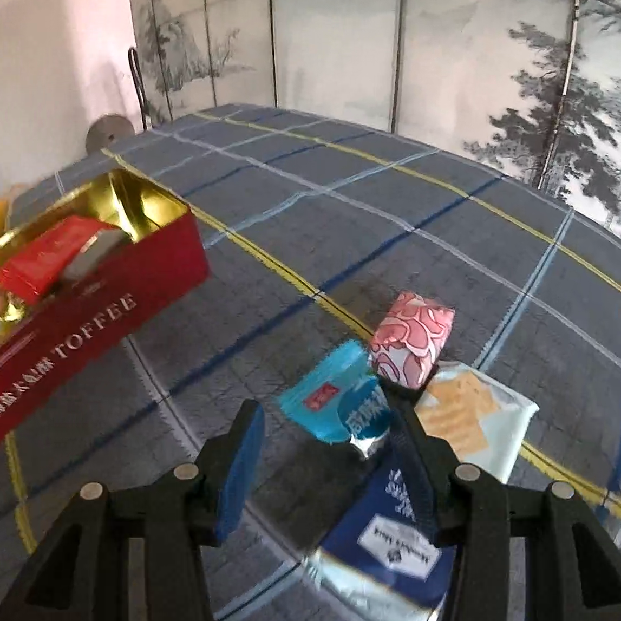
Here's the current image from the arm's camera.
In pixel coordinates, is x of the pink snack minus x of the red snack packet at [41, 266] negative or positive? positive
If the light blue snack packet at [339, 400] is towed to the left on screen, is it being pulled toward the red snack packet at [41, 266]? yes
If you stood in front of the camera looking at it, would the pink snack be on your right? no
